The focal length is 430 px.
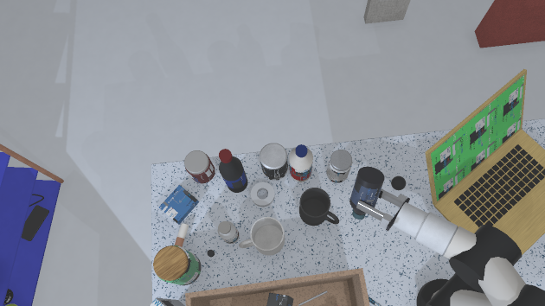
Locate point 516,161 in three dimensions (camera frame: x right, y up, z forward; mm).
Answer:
(683, -23, 1192)

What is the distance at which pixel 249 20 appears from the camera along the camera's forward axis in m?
2.281

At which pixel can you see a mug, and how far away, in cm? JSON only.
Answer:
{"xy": [266, 236], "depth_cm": 116.4}

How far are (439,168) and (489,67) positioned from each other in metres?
1.312

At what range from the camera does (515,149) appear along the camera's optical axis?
1204 millimetres

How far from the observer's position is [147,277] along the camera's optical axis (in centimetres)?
185.1

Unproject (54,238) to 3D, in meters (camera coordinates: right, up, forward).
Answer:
(-0.963, -0.376, 1.930)

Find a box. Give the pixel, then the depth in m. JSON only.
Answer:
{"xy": [179, 204], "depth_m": 1.183}

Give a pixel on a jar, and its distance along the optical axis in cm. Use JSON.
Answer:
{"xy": [339, 166], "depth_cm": 110.2}

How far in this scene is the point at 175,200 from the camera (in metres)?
1.187

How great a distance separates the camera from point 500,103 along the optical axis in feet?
3.562

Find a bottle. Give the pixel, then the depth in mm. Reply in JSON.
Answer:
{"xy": [232, 171], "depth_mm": 1065}

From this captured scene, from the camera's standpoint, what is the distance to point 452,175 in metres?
1.135

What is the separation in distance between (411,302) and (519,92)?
616 mm

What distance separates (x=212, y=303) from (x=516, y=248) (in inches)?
28.35

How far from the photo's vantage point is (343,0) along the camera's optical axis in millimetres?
2298

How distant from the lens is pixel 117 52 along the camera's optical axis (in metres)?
2.251
